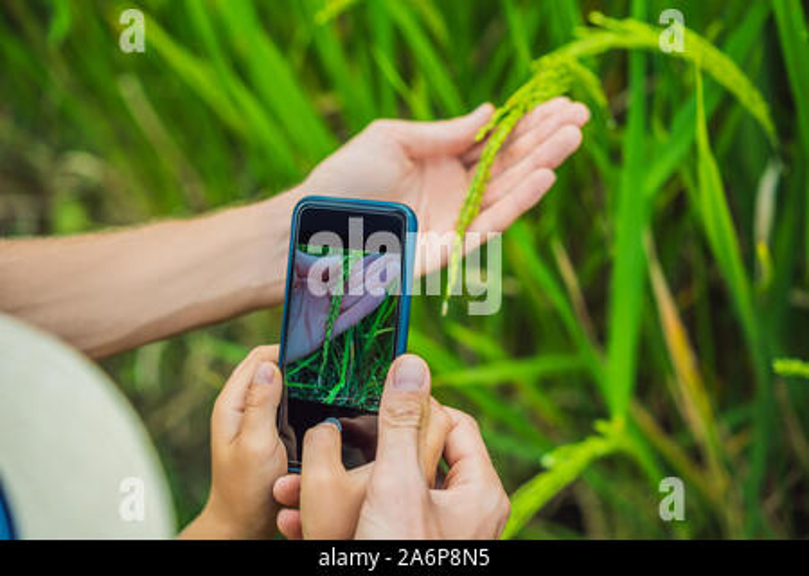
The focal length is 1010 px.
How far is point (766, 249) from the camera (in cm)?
57.6
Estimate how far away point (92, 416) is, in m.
0.527
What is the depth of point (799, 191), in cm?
56.3
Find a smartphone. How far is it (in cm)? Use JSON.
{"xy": [344, 319], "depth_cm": 52.0}
